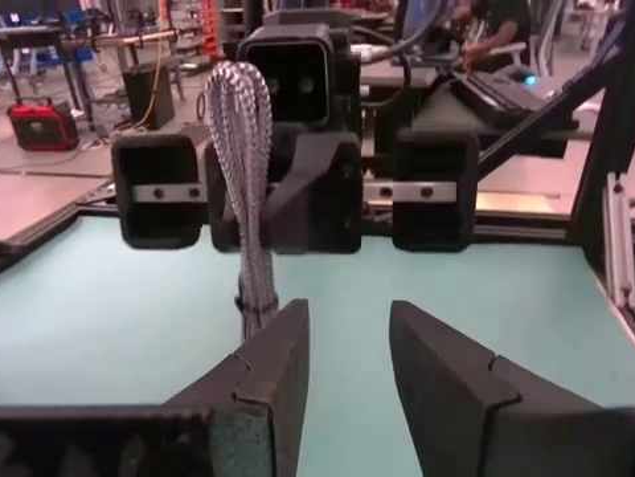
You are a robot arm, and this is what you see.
Input: Could you estimate how far point (466,149) is from the camera? Don't use digits.
Output: Eight inches.
Input: Could you estimate how far point (324,357) is from the camera? Don't use digits.
Output: Nineteen inches.
Input: Could you estimate how far point (228,150) is from the camera? Don't use digits.
Output: Six inches.
Input: Could you estimate how far point (270,366) is from the camera? Don't use digits.
Output: Three inches.
